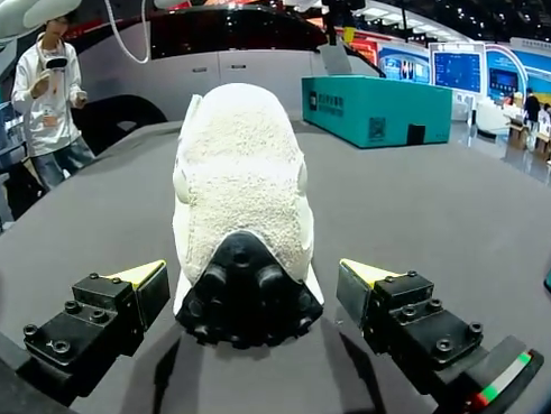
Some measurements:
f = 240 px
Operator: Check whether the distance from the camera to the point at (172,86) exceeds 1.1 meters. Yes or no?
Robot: Yes.
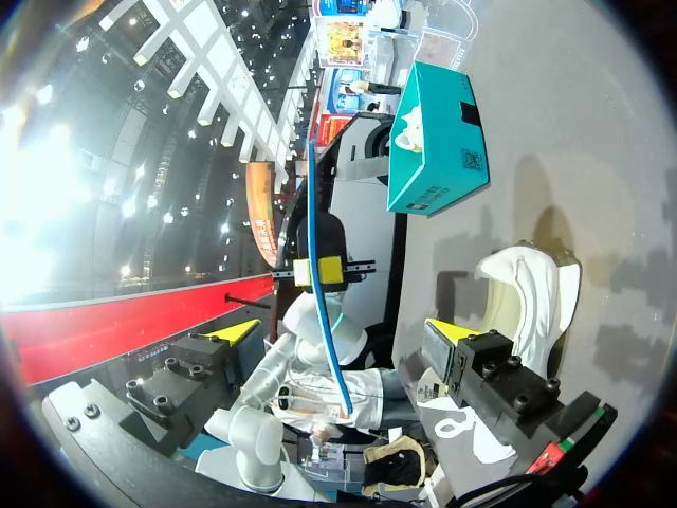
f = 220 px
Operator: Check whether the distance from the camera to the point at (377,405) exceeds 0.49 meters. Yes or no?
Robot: Yes.
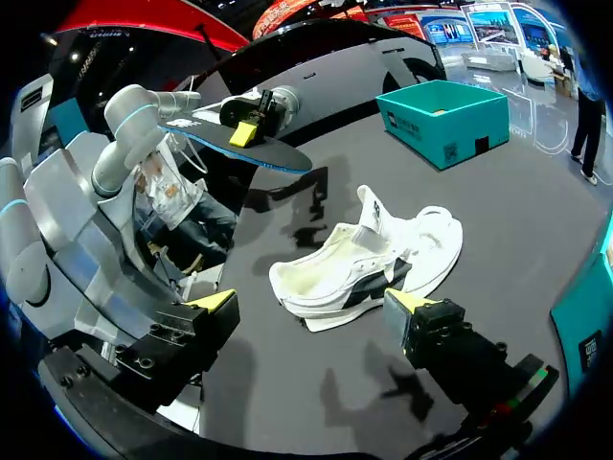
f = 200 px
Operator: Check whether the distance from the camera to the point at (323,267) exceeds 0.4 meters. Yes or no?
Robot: No.
